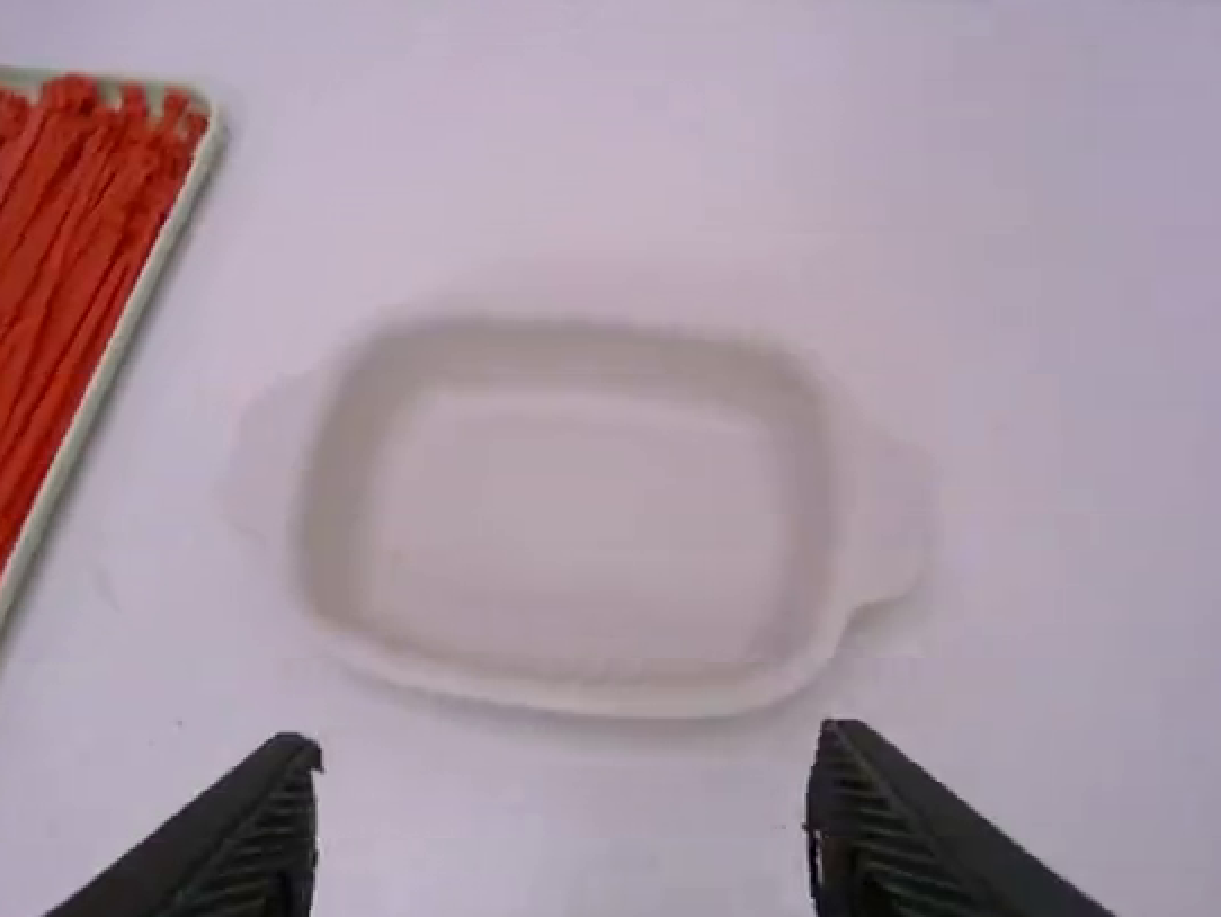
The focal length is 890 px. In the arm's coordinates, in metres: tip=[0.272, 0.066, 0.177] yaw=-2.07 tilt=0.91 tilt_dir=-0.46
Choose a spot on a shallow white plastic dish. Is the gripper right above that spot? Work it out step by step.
Shallow white plastic dish: pixel (584, 519)
Going straight down, the gripper lands at: (613, 850)
Gap right in the picture ≈ -0.008 m
Gap up in the picture ≈ 0.114 m
Picture right, in the arm's axes = (cos(yaw), sin(yaw)) = (cos(-2.07), sin(-2.07)) = (-0.479, -0.878)
Picture up, in the arm's axes = (-sin(yaw), cos(yaw)) = (0.878, -0.479)
Move = gap right * picture right + gap up * picture up = -0.008 * (-0.479, -0.878) + 0.114 * (0.878, -0.479) = (0.104, -0.048) m
Goal = tip + move = (0.272, 0.066) + (0.104, -0.048) = (0.376, 0.018) m
Distance to move = sqrt(0.104^2 + (-0.048)^2) = 0.115 m
Lined up (within 0.02 m)? 0.115 >= 0.02, so no
